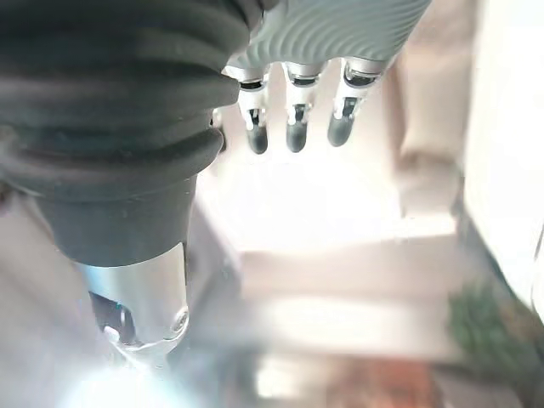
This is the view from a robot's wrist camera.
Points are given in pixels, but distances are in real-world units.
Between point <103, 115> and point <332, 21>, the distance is 71 mm.
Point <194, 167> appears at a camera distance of 68 mm.
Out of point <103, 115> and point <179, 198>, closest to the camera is point <103, 115>.
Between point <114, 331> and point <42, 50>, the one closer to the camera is point <42, 50>.
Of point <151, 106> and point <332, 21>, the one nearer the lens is point <151, 106>.
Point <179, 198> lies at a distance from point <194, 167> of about 10 mm.
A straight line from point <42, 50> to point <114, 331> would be 79 mm long.
